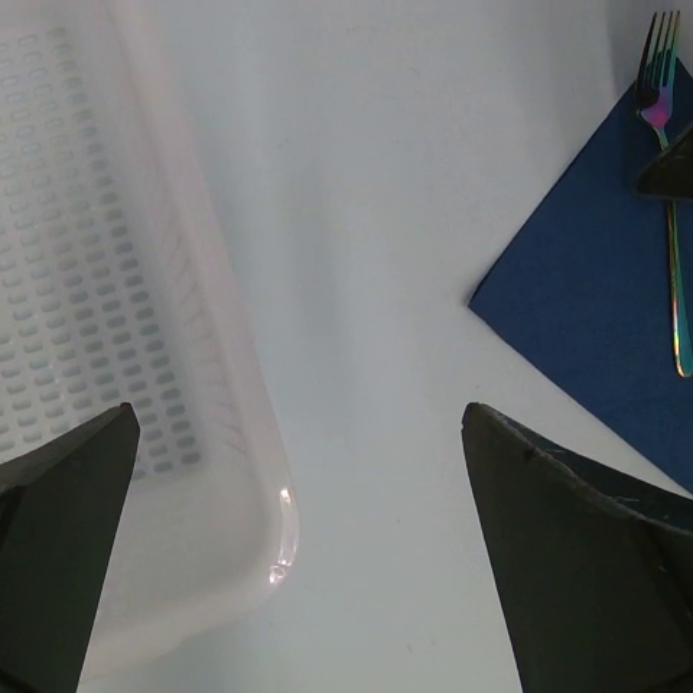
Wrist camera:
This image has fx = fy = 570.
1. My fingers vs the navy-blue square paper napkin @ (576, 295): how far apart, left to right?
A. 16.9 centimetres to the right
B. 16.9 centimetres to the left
A
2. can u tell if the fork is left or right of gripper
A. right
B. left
A
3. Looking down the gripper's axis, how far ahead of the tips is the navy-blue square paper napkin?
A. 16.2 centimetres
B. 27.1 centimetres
A
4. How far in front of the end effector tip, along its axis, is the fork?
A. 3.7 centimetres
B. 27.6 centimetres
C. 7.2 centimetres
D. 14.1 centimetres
B
